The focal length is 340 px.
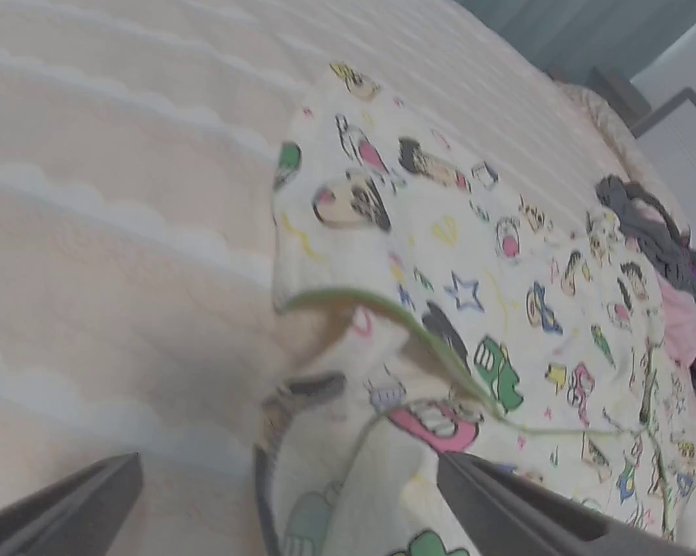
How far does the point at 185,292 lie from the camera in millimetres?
120

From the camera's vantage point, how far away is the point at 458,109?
0.358 meters

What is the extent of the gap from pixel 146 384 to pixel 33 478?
0.049 m

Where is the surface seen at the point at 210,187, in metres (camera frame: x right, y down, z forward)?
(-0.063, -0.043, 0.147)

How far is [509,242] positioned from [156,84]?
0.877 ft

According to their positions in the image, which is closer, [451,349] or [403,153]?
[451,349]

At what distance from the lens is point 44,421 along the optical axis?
0.242 ft

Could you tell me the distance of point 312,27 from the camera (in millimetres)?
289

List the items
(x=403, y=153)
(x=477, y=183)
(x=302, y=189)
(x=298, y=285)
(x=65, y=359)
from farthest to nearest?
(x=477, y=183)
(x=403, y=153)
(x=302, y=189)
(x=298, y=285)
(x=65, y=359)

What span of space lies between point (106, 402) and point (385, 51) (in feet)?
1.342

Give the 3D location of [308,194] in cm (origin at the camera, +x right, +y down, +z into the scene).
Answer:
(-2.0, -4.3, 17.0)

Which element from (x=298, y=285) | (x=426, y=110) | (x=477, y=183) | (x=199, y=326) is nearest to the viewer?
(x=199, y=326)

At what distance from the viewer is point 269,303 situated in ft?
0.446

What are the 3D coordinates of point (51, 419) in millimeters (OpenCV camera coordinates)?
(-91, 45, 75)

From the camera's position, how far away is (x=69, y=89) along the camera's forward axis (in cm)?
13.0

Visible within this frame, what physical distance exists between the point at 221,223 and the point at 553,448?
0.747 ft

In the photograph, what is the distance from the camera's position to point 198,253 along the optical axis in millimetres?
130

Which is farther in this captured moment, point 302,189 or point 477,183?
point 477,183

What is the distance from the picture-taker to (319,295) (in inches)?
5.63

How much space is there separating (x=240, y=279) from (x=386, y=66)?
0.299 meters

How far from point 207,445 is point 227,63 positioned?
229 millimetres

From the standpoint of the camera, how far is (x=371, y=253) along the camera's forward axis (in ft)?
0.516

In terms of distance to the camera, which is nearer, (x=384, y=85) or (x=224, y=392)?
(x=224, y=392)
